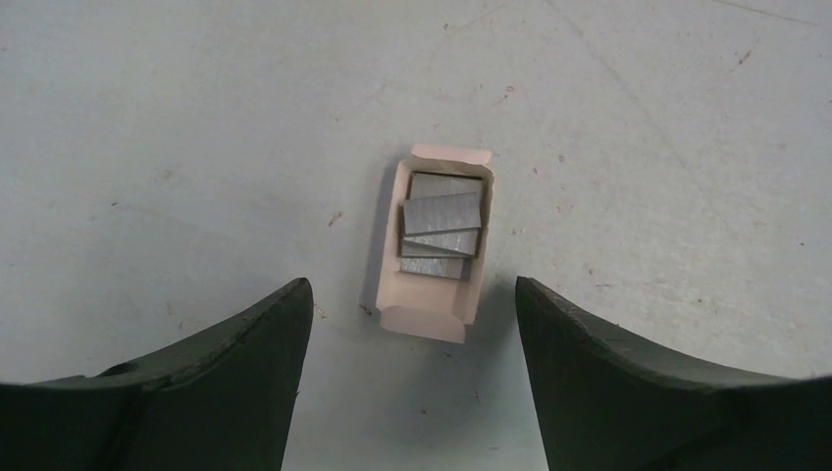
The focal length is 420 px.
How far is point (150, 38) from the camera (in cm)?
18.6
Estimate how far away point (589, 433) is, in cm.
8.7
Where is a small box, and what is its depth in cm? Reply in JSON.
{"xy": [426, 304], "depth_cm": 15.6}
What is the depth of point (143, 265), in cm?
17.3
